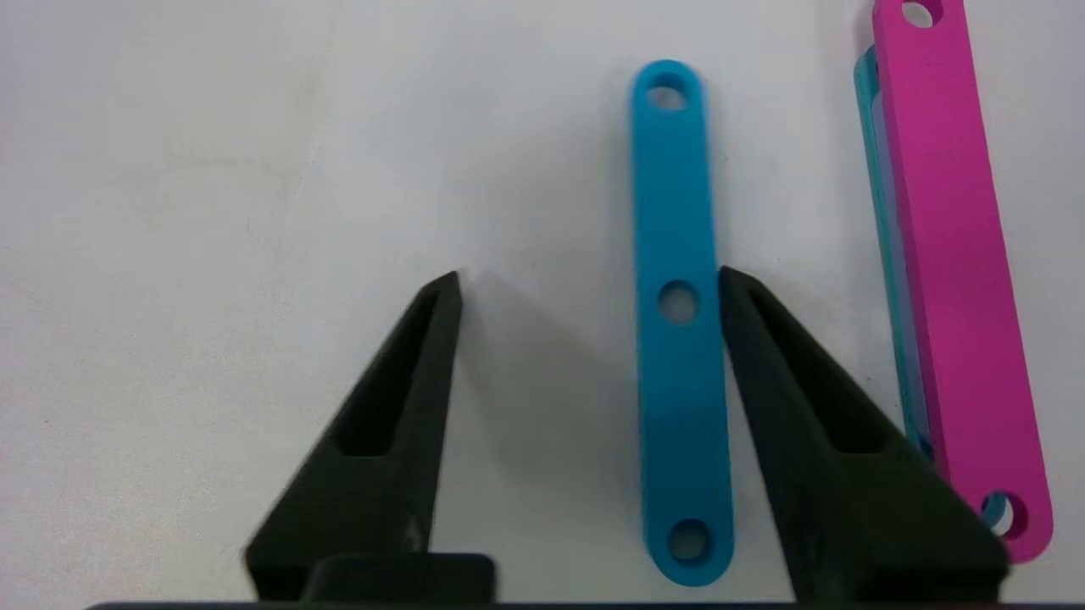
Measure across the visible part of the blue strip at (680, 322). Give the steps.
Actual size ≈ 1.8 cm
Endpoints: (637, 325), (721, 321)
Size in pixels = √((721 - 637)² + (325 - 321)²) = 84 px
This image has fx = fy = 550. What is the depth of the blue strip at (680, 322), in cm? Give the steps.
Distance from the camera = focal length × actual size / size in pixels = 550 × 1.8 / 84 = 11.8 cm
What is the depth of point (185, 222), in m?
0.134
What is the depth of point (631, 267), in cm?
13.0
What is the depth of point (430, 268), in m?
0.131
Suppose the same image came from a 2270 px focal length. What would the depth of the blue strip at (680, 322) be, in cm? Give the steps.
Distance from the camera = focal length × actual size / size in pixels = 2270 × 1.8 / 84 = 48.6 cm
